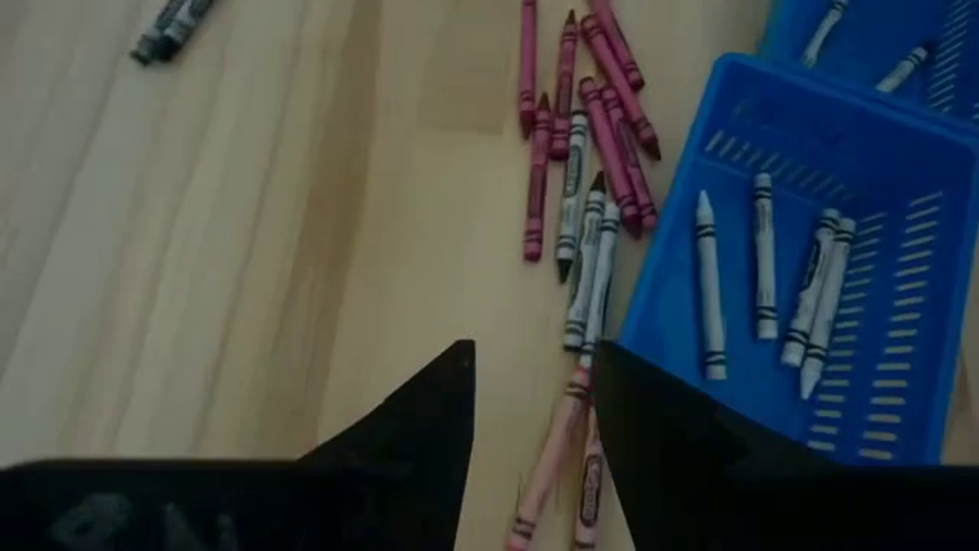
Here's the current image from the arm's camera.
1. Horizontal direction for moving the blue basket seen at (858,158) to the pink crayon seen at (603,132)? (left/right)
Left.
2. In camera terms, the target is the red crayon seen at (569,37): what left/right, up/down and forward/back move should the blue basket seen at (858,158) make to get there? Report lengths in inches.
Left: 4.9 inches / up: 3.0 inches / forward: 1.8 inches.
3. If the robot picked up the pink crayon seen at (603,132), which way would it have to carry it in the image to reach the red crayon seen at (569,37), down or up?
Up.
